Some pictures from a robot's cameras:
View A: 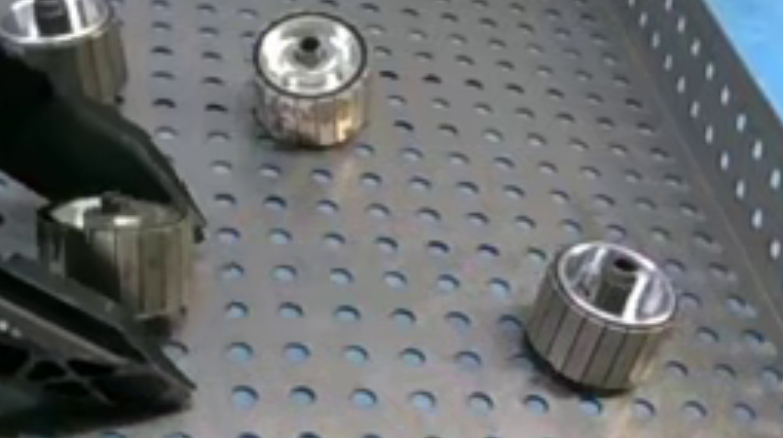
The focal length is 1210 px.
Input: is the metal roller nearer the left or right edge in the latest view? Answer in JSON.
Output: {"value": "right"}
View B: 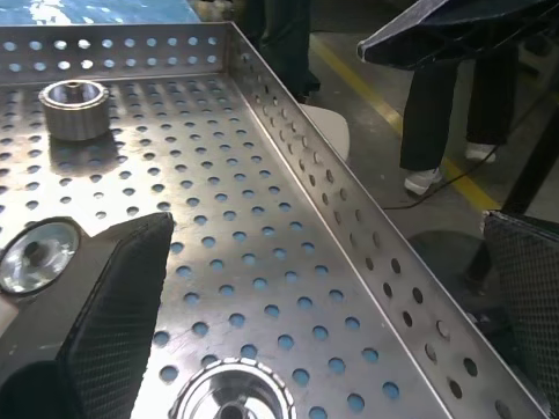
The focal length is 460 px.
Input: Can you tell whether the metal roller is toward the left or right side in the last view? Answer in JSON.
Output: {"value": "left"}
